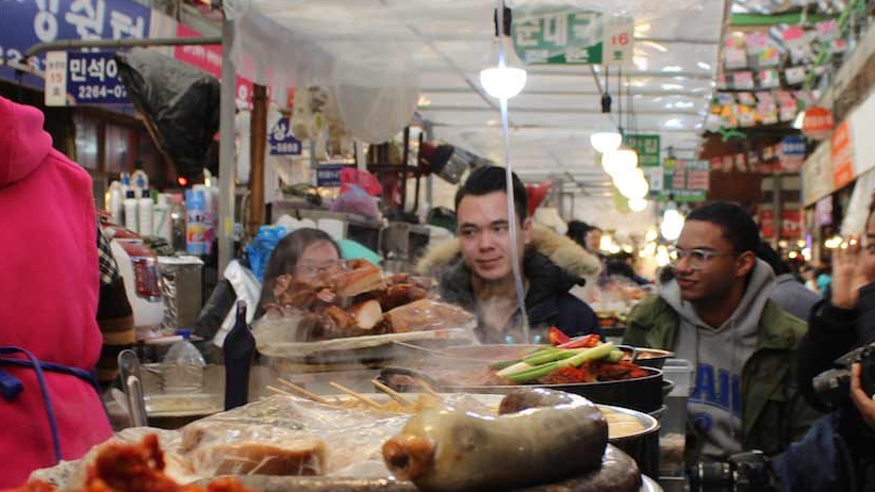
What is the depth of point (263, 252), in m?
6.332
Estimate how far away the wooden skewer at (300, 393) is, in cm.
200.6
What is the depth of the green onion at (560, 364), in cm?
230.1
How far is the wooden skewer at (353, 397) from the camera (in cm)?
186.8
